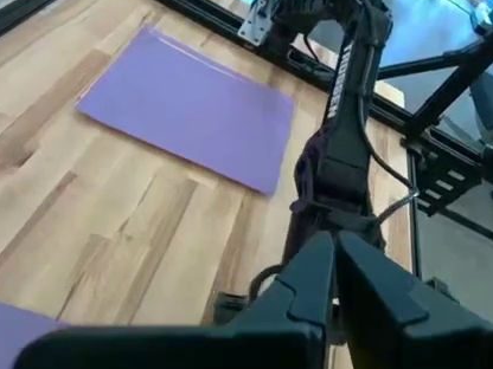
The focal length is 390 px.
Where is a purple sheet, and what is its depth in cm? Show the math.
Pixel: (168, 97)
Endpoints: (110, 67), (282, 152)
Size in the image = √((282 - 110)² + (152 - 67)²) = 192 px
Physical size ≈ 31.2 cm
Depth = focal length · physical size / size in the image = 390 · 31.2 / 192 = 63.4 cm
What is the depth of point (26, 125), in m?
0.494
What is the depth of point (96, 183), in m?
0.492
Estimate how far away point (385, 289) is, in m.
0.070
